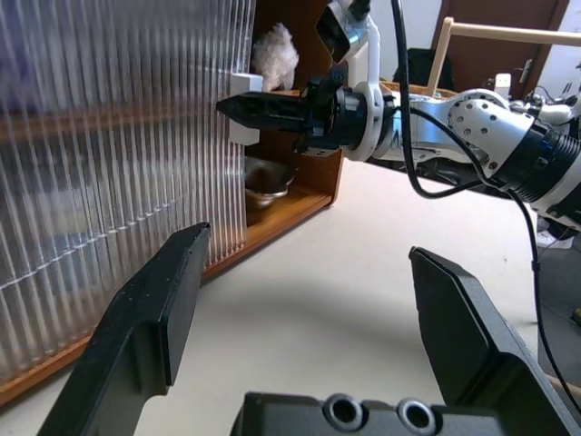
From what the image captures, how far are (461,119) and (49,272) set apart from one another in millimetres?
314

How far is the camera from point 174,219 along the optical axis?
277 mm

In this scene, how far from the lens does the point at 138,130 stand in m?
0.228

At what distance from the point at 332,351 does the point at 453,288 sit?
0.696 feet

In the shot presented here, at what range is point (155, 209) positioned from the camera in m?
0.259

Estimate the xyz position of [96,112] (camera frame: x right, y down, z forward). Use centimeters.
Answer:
(-11.1, -6.2, 20.3)

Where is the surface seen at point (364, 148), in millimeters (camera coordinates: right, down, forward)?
(60, -58, 292)

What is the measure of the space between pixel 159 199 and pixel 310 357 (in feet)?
0.535

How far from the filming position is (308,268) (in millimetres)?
379

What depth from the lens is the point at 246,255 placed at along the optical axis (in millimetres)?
386

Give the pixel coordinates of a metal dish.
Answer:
[267, 177]

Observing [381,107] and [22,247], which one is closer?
[22,247]

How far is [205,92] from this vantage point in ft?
0.871

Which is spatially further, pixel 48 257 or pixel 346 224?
pixel 346 224

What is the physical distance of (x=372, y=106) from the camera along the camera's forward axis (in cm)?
28.0

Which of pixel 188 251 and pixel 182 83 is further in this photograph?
pixel 182 83

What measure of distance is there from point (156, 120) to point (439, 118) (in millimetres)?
222

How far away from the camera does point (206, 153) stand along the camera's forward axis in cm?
28.4
